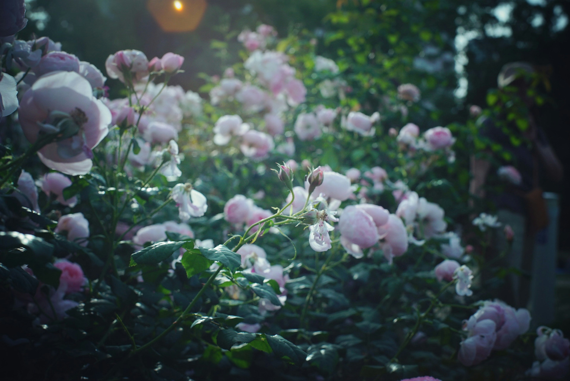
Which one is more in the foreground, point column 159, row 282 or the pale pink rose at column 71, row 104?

the pale pink rose at column 71, row 104

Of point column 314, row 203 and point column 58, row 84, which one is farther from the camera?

point column 314, row 203

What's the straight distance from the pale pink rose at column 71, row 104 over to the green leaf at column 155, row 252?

roughly 14.9 cm

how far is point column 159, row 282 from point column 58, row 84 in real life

roughly 27.0 cm

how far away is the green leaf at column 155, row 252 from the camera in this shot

roughly 41.9 cm

